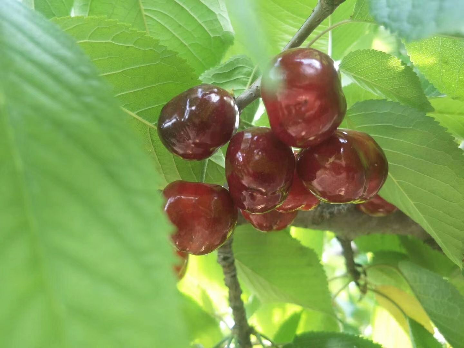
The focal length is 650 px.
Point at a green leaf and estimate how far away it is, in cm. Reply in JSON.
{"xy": [131, 63], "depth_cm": 17.7}
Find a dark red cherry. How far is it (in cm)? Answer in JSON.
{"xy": [303, 96], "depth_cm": 15.7}
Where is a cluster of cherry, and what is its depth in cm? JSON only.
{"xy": [269, 154], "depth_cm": 17.0}
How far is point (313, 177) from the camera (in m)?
0.173
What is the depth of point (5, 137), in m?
0.112
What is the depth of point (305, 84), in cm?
15.7
